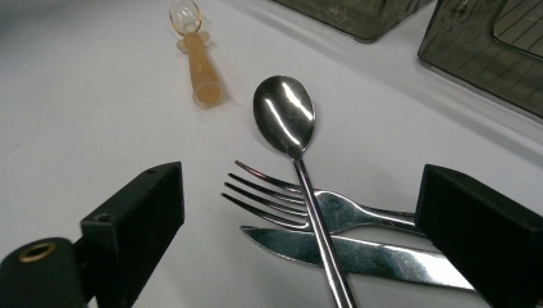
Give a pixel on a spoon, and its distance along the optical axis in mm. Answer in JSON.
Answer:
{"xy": [284, 116], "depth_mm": 161}

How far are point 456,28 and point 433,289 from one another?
0.475 feet

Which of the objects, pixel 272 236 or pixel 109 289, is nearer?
pixel 109 289

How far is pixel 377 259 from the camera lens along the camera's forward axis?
0.393 feet

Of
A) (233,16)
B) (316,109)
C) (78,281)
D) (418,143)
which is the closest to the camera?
(78,281)

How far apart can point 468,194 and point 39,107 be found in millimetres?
266

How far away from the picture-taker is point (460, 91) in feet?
0.575

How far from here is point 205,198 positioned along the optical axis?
5.80 inches

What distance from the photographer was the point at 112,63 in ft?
0.758

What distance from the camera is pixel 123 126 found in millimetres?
185

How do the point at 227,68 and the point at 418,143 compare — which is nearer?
the point at 418,143

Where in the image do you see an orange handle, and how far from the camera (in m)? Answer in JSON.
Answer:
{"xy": [197, 63], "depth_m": 0.193}

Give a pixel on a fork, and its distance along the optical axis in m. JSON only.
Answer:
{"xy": [333, 208], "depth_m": 0.136}

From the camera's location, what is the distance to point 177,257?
130 mm

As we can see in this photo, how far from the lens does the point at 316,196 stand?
0.141 metres

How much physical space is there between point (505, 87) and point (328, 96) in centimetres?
10.1

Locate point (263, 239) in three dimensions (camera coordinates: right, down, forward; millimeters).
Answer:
(-4, 40, 131)

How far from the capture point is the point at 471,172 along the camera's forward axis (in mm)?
141

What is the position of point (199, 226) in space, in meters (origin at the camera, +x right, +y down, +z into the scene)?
(-0.036, 0.036, 0.138)

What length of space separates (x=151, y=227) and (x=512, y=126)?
19.1 cm

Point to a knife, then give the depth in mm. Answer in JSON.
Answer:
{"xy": [384, 256], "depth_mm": 120}
